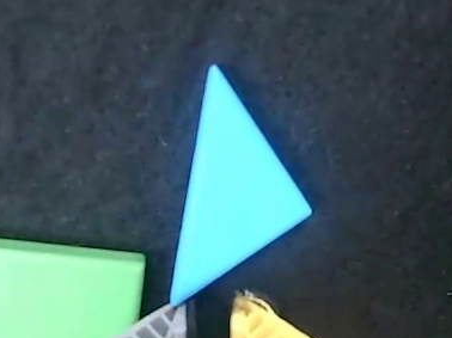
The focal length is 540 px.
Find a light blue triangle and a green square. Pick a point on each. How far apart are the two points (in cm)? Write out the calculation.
Light blue triangle: at (238, 190), depth ~ 10.6 cm
Green square: at (46, 325), depth ~ 10.9 cm
Offset in the image plane ~ 4.7 cm
Depth offset = 10.9 - 10.6 = 0.3 cm
Straight-line distance = sqrt(offset in the image plane**2 + depth offset**2) = sqrt(4.7**2 + 0.3**2) = 4.7 cm
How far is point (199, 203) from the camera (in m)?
0.11
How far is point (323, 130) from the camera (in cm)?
11.2
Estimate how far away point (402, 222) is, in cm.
11.9
